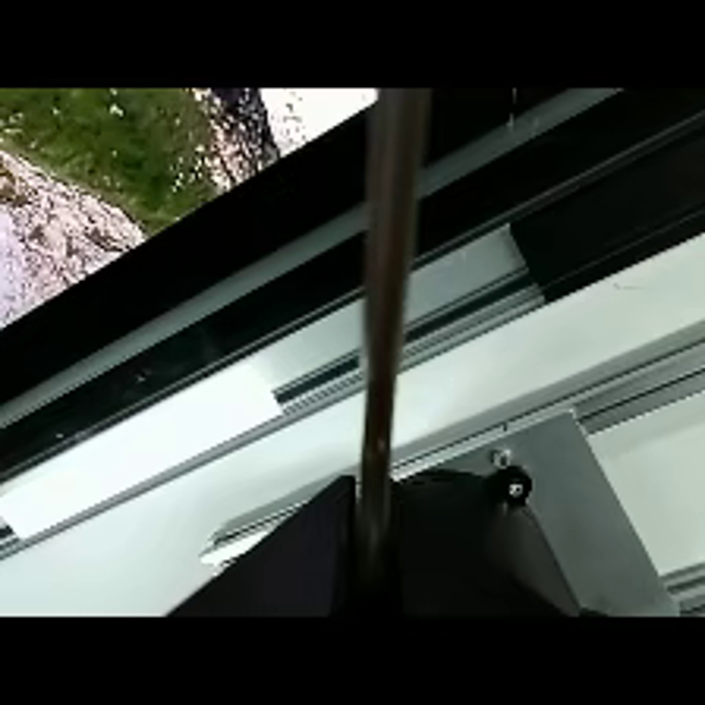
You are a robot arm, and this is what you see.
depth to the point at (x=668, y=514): 38 centimeters
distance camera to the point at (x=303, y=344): 40 centimeters
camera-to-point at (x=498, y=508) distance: 34 centimeters
